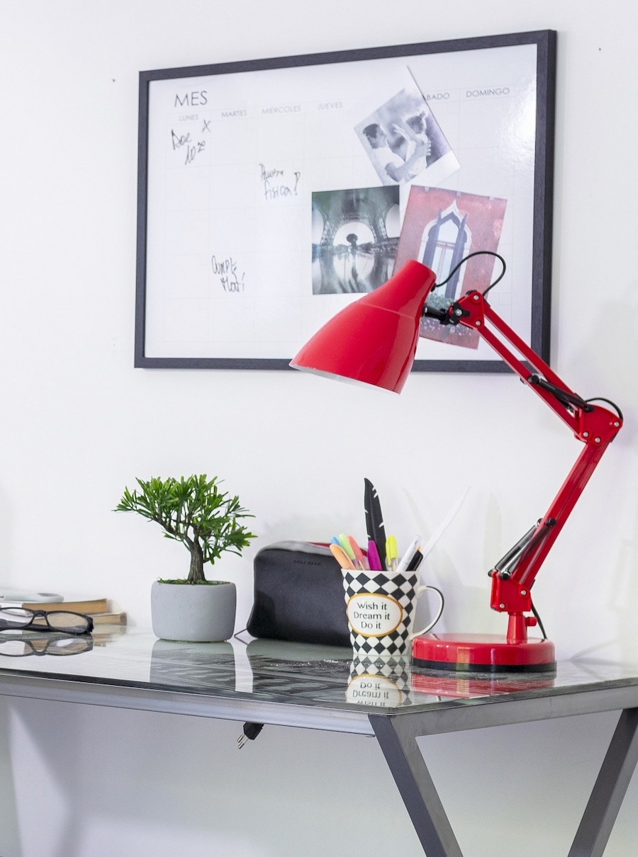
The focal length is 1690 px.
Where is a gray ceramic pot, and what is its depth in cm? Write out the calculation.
Location: (193, 611)
Endpoints: (151, 610), (234, 613)
Apparent span = √((234 - 151)² + (613 - 610)²) = 83 px
Actual span ≈ 9.9 cm
Distance = focal length · actual span / apparent span = 1690 · 9.9 / 83 = 201.6 cm
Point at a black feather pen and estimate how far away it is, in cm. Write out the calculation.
Location: (375, 519)
Endpoints: (367, 479), (383, 570)
Apparent span = √((383 - 367)² + (570 - 479)²) = 92 px
Actual span ≈ 10.9 cm
Distance = focal length · actual span / apparent span = 1690 · 10.9 / 92 = 200.2 cm
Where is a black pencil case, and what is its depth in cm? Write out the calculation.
Location: (298, 595)
Endpoints: (273, 544), (323, 644)
Apparent span = √((323 - 273)² + (644 - 544)²) = 112 px
Actual span ≈ 13.5 cm
Distance = focal length · actual span / apparent span = 1690 · 13.5 / 112 = 203.7 cm
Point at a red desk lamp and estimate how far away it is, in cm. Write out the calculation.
Location: (389, 366)
Endpoints: (403, 266), (554, 668)
Apparent span = √((554 - 403)² + (668 - 266)²) = 429 px
Actual span ≈ 46.3 cm
Distance = focal length · actual span / apparent span = 1690 · 46.3 / 429 = 182.4 cm
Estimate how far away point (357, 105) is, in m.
2.093
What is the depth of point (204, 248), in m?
2.180
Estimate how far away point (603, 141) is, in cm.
199.2
